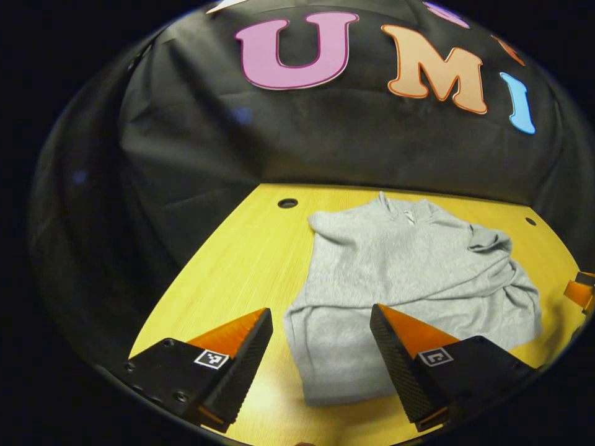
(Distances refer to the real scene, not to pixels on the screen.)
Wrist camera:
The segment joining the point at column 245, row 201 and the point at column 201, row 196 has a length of 7 inches.
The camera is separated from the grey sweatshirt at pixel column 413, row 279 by 9 inches.
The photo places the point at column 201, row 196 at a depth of 23 inches.
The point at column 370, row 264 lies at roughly 10 inches from the camera.
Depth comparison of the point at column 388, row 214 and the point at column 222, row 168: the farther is the point at column 222, row 168.
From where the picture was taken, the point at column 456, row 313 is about 7 inches away.
